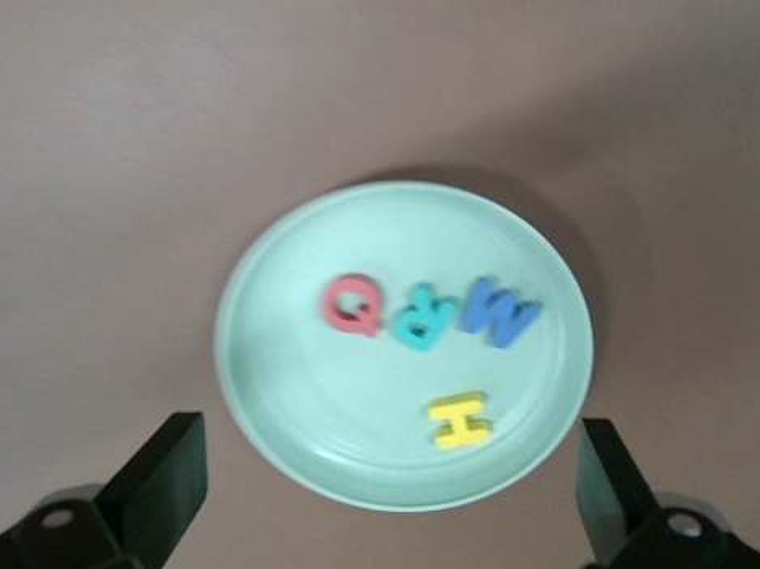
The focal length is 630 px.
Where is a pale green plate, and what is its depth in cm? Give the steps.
Location: (327, 400)
Edge pixels: (217, 347), (591, 347)
Size in pixels = 591 - 217 = 374 px
True size: about 20.0 cm
Depth = focal length * true size / size in pixels = 630 * 20.0 / 374 = 33.7 cm
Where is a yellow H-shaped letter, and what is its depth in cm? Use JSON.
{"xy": [451, 408], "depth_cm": 36.6}
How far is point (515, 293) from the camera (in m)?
0.348
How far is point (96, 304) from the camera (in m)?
0.356
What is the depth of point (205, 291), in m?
0.355
